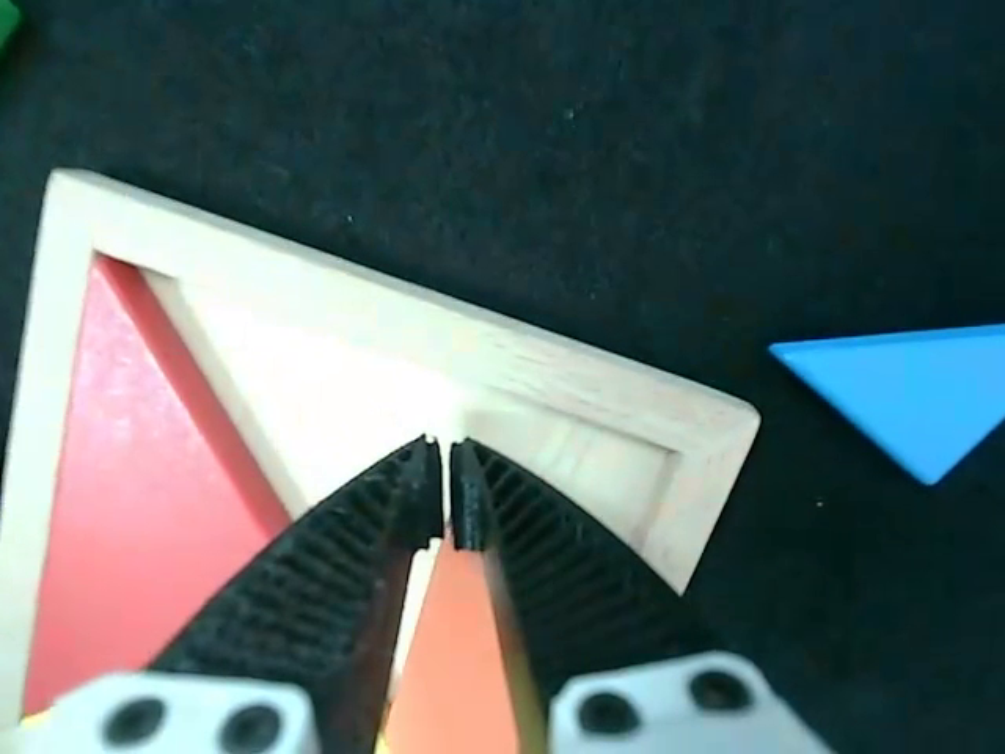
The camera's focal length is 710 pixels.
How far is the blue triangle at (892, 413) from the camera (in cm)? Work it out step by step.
Physical size ≈ 2.2 cm
Edges: (886, 333), (897, 462)
Size in the image = √((897 − 886)² + (462 − 333)²) = 129 px
Depth = focal length × physical size ÷ size in the image = 710 × 2.2 ÷ 129 = 12.1 cm
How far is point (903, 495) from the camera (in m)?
0.13
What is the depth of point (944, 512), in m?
0.13
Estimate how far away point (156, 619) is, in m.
0.14
